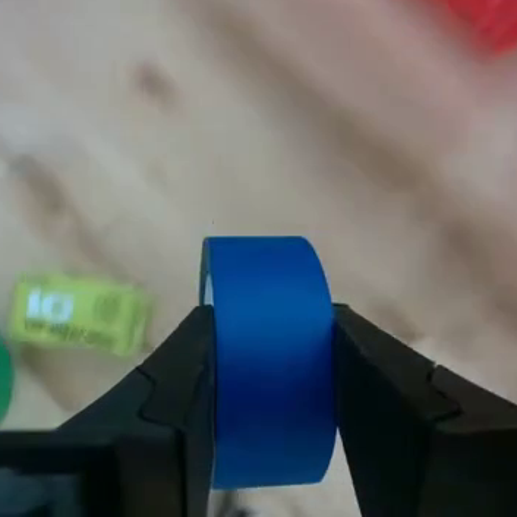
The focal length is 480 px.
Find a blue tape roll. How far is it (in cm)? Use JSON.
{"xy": [264, 287], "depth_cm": 9.6}
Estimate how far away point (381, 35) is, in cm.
19.9
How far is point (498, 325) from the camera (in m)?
0.189
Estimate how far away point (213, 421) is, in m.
0.087
